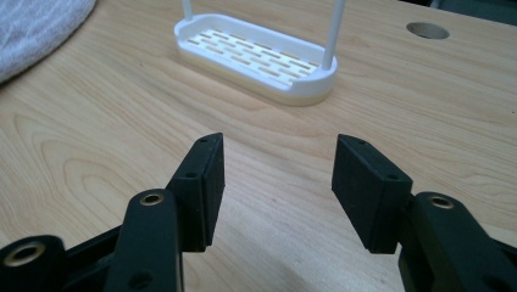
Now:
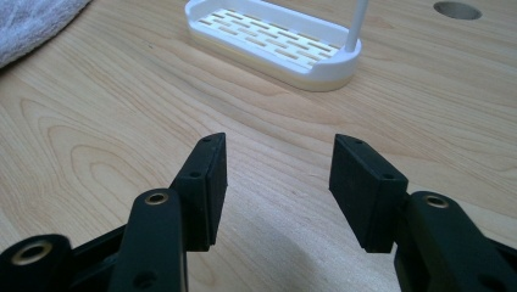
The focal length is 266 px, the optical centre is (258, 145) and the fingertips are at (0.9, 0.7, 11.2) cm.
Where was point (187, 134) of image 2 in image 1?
[176, 148]
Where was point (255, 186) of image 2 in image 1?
[238, 195]
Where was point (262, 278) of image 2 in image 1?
[244, 279]
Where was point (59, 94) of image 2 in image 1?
[52, 110]
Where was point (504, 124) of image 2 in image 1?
[466, 135]
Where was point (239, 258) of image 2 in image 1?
[222, 261]
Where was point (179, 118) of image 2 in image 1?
[168, 132]
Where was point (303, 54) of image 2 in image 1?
[284, 71]
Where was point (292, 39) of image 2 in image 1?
[274, 58]
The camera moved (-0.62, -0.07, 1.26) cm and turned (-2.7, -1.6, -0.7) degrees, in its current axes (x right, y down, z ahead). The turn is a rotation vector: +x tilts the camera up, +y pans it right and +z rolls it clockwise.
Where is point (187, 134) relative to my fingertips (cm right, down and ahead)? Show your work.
In image 1: (176, 148)
Lens distortion: small
Corrected for the turn = (176, 148) rotated by (2.7, 1.6, 0.7) degrees = (184, 135)
Shift in x = 184 - 187 = -3 px, too small to triangulate
Depth by eye ≈ 17.6 cm
Right of the camera = (x - centre x) * depth / focal length = (187 - 258) * 17.6 / 266 = -4.7 cm
Down from the camera = (y - centre y) * depth / focal length = (134 - 145) * 17.6 / 266 = -0.7 cm
From the fingertips = (right, down, depth) - fingertips = (-4.7, -0.7, 17.6) - (0.9, 0.7, 11.2) = (-5.6, -1.4, 6.4) cm
Would closing now pinch that exact spot? no
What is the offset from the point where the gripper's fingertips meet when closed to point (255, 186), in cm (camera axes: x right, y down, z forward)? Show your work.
In image 1: (238, 195)
Lens distortion: small
Corrected for the turn = (238, 195) rotated by (2.7, 1.6, 0.7) degrees = (245, 182)
Shift in x = 245 - 255 = -10 px
Pixels from centre = 245 - 258 = -13 px
Depth = (focal length * move right - pixels from centre * move ahead) / shift = (266 * (-0.62) - (-13) * 1.26) / (-10) = (-164.92 - (-16.38)) / (-10) = -148.54 / (-10) = 14.9 cm
Right of the camera = (x - centre x) * depth / focal length = (255 - 258) * 14.9 / 266 = -0.2 cm
Down from the camera = (y - centre y) * depth / focal length = (186 - 145) * 14.9 / 266 = 2.3 cm
From the fingertips = (right, down, depth) - fingertips = (-0.2, 2.3, 14.9) - (0.9, 0.7, 11.2) = (-1.1, 1.6, 3.7) cm
Would closing now pinch that exact spot? no
